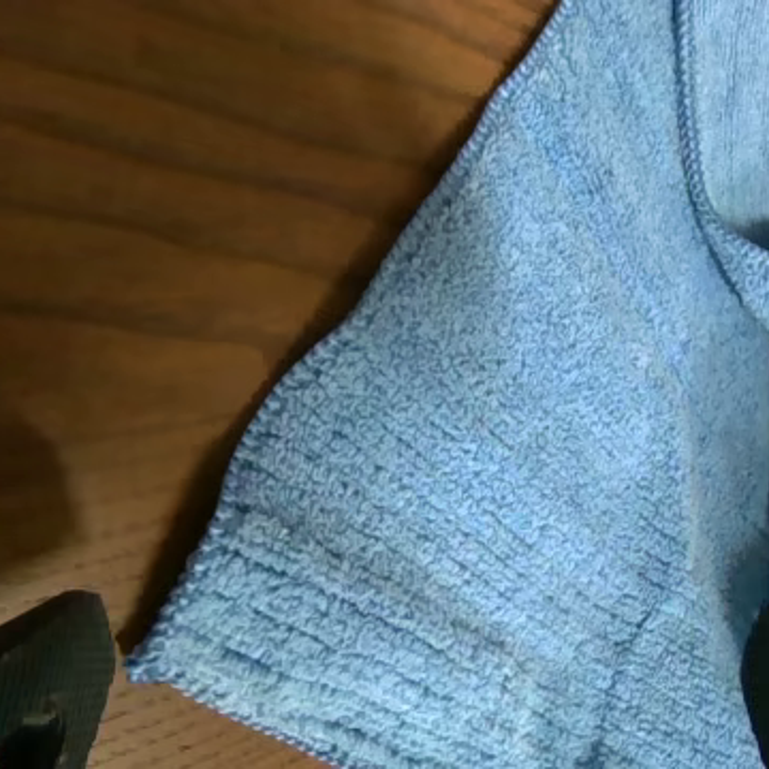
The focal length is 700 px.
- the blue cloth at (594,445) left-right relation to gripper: right
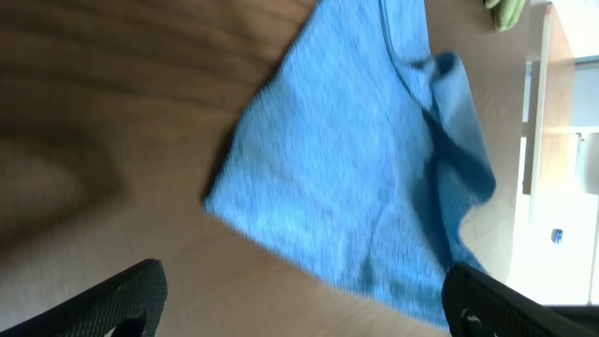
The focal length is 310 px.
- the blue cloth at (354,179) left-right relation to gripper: right
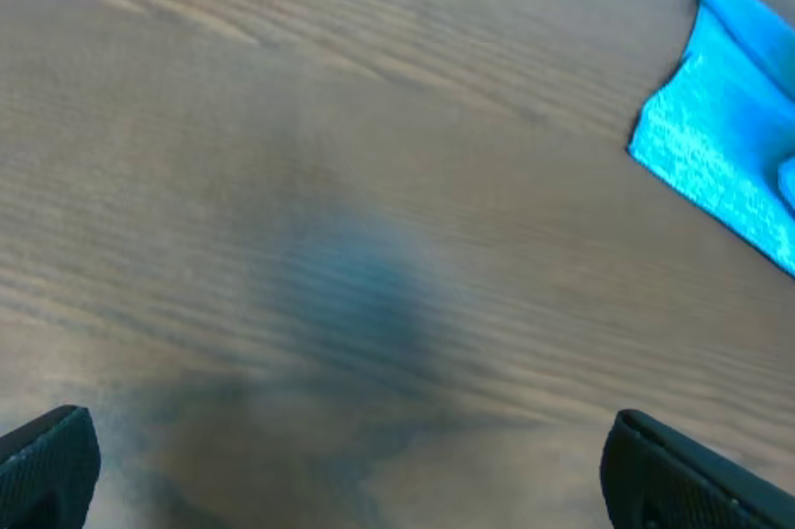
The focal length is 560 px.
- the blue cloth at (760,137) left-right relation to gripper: right
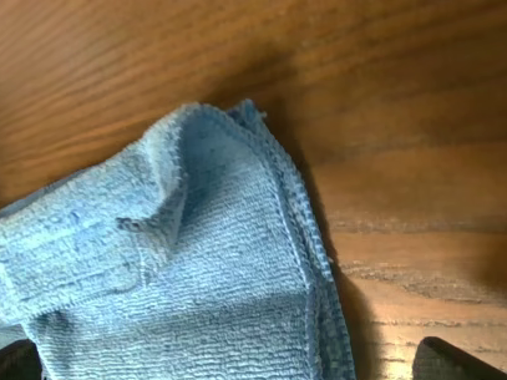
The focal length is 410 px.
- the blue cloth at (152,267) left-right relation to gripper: left
